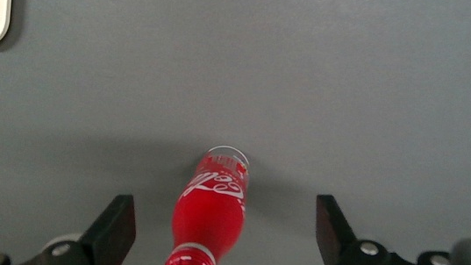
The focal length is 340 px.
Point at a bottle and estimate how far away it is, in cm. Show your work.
Location: (212, 214)
Edges: (172, 217), (241, 231)
Span in the image = √((241 − 172)² + (231 − 217)²) = 70 px
Actual span ≈ 4.5 cm
Distance from the camera = focal length × actual span ÷ span in the image = 340 × 4.5 ÷ 70 = 21.9 cm
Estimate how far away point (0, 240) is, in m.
0.366
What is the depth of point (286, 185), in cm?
34.6
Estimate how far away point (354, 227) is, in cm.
34.6
